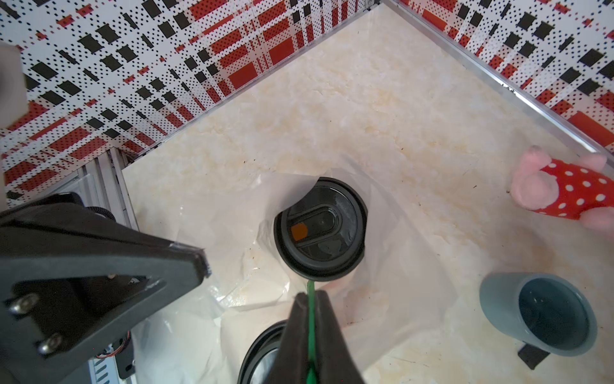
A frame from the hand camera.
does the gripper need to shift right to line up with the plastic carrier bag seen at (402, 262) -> Yes
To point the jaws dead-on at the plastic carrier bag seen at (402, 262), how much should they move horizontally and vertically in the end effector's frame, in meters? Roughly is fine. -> 0.14 meters right; 0.16 meters down
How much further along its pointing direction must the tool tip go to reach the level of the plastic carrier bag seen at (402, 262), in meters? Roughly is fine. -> Approx. 0.19 meters
